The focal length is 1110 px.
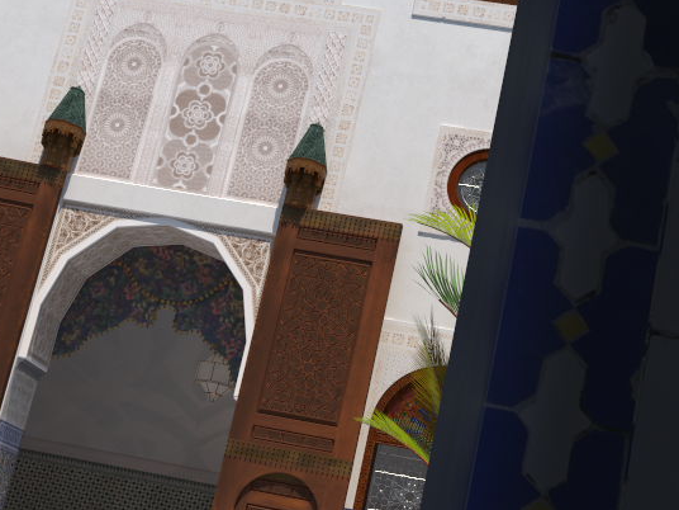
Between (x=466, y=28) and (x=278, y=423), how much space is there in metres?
2.16

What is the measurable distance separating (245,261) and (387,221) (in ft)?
2.28

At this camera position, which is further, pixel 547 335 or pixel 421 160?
pixel 421 160

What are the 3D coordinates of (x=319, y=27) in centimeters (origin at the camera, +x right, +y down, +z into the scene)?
(-9, -111, 567)

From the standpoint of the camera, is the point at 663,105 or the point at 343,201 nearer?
the point at 663,105

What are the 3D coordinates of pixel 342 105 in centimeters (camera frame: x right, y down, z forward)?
(2, -71, 551)

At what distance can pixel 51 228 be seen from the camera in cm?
545

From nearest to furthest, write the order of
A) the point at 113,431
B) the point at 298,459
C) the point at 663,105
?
the point at 663,105 < the point at 298,459 < the point at 113,431

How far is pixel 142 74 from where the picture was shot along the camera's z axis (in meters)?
5.70

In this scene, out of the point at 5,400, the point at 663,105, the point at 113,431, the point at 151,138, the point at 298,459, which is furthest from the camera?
the point at 113,431

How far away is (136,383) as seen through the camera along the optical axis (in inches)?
299

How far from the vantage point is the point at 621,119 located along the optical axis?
29 cm

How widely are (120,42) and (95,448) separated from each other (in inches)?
116

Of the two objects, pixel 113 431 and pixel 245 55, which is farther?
pixel 113 431

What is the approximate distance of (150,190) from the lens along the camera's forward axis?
5.46 meters

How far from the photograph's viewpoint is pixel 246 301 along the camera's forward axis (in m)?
5.22

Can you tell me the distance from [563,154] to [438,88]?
5272 mm

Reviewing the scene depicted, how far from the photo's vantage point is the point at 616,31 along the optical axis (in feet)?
0.98

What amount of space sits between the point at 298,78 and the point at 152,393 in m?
2.86

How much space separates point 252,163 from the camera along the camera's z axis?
5.46m

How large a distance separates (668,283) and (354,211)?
16.6 feet

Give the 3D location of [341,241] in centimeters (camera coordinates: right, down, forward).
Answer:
(1, -6, 520)

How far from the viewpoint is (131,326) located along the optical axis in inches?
304
